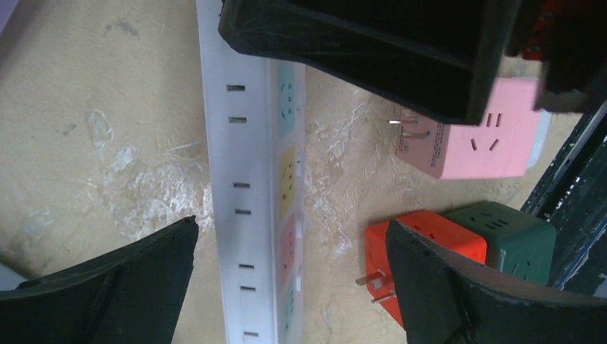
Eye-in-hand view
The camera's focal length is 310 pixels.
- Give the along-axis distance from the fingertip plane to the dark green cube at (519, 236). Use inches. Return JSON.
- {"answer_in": 1.0}
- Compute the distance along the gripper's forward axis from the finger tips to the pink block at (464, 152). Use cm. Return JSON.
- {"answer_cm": 4.5}
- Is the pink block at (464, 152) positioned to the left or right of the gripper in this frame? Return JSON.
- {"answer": "right"}
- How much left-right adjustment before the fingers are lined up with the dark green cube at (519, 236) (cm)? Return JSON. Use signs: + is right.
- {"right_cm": 15.1}
